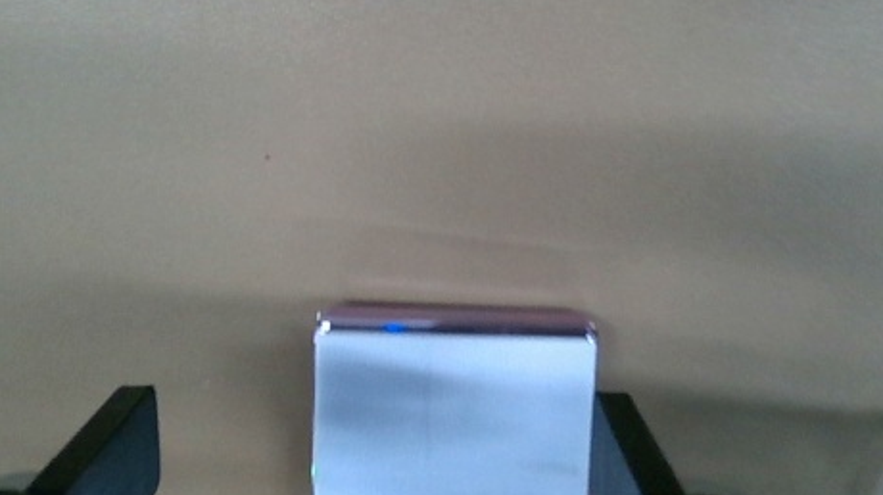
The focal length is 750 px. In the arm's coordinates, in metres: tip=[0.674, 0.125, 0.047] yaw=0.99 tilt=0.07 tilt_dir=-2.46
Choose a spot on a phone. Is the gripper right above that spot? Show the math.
Phone: pixel (453, 409)
Going straight down, the gripper lands at: (396, 357)
Gap right in the picture ≈ 0.014 m
Gap up in the picture ≈ -0.015 m
Picture right, in the arm's axes = (cos(yaw), sin(yaw)) = (cos(0.99), sin(0.99)) = (0.549, 0.836)
Picture up, in the arm's axes = (-sin(yaw), cos(yaw)) = (-0.836, 0.549)
Move = gap right × picture right + gap up × picture up = 0.014 × (0.549, 0.836) + (-0.015) × (-0.836, 0.549) = (0.020, 0.003) m
Goal = tip + move = (0.674, 0.125) + (0.020, 0.003) = (0.694, 0.128) m
Distance to move = √(0.020² + 0.003²) = 0.02022 m
Lined up (within 0.02 m)? 0.02022 ≥ 0.02, so no
